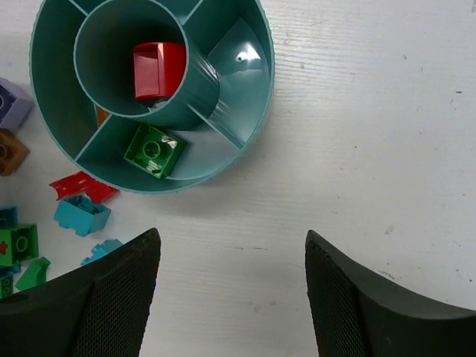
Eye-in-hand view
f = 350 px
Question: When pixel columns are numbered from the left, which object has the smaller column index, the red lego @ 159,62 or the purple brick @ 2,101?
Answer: The purple brick

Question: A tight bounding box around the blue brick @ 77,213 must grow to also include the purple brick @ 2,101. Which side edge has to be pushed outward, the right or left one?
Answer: Left

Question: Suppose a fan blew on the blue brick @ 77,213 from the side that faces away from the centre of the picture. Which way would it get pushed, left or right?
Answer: Right

